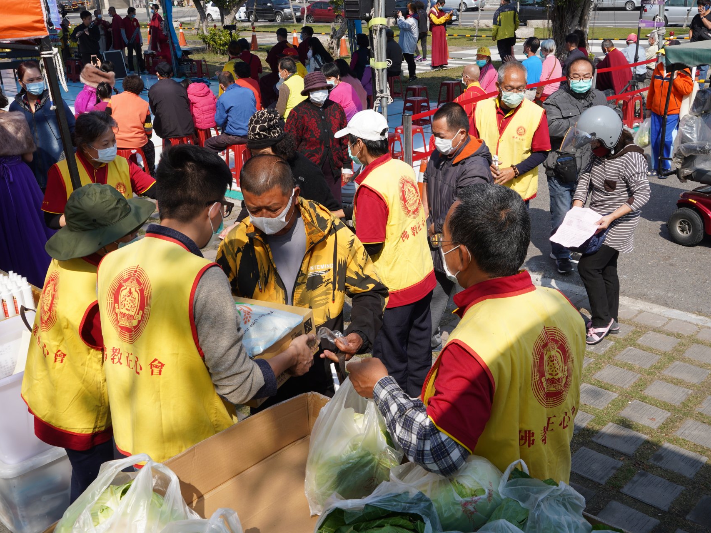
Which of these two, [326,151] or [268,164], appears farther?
[326,151]

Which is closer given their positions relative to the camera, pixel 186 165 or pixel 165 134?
pixel 186 165

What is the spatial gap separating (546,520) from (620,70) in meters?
11.8

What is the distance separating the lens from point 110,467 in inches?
70.8

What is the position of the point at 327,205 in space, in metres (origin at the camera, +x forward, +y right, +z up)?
(4.97, -0.22, 0.48)

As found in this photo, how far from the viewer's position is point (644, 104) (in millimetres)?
13287

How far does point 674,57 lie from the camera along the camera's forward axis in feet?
24.7

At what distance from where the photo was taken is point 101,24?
24399mm

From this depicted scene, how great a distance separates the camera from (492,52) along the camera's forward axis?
77.3 ft

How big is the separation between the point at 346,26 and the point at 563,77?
33.6 ft

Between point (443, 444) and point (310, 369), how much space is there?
3.61 feet

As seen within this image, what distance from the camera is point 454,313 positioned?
2.11 m

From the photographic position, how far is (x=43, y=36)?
13.9ft

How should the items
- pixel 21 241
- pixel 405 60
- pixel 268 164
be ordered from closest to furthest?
pixel 268 164
pixel 21 241
pixel 405 60

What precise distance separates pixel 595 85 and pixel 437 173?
8160 mm

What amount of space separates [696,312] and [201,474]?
524 cm

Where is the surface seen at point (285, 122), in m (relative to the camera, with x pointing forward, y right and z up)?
(7.17, -0.78, 1.62)

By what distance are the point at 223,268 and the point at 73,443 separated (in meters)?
0.98

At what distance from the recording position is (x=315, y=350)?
8.49 ft

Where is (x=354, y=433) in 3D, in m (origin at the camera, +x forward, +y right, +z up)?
(2.15, 0.00, -0.56)

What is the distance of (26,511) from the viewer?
337cm

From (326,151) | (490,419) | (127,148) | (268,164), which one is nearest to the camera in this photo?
(490,419)

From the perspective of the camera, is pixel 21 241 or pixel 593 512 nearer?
pixel 593 512
